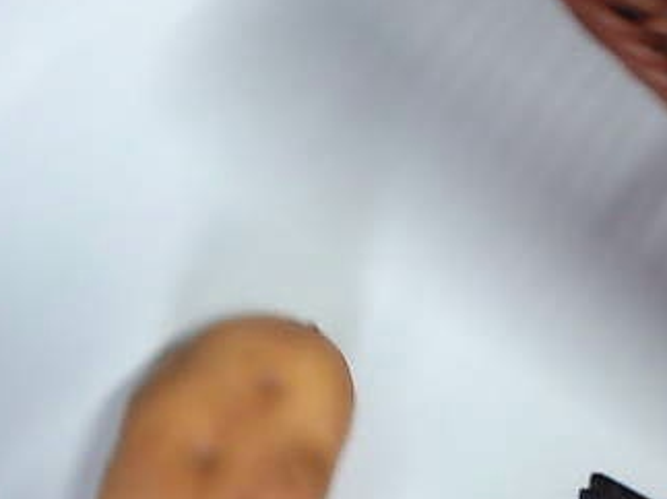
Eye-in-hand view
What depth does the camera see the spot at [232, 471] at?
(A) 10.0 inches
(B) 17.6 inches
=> A
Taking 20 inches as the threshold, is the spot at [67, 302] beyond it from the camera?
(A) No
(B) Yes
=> A
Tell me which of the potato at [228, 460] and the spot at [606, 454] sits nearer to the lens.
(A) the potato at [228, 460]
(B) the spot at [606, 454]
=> A
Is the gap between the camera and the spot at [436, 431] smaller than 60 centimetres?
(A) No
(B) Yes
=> B
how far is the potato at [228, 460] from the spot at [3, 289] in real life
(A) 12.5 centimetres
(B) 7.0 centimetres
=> A
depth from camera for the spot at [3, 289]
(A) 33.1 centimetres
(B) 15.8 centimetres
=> A
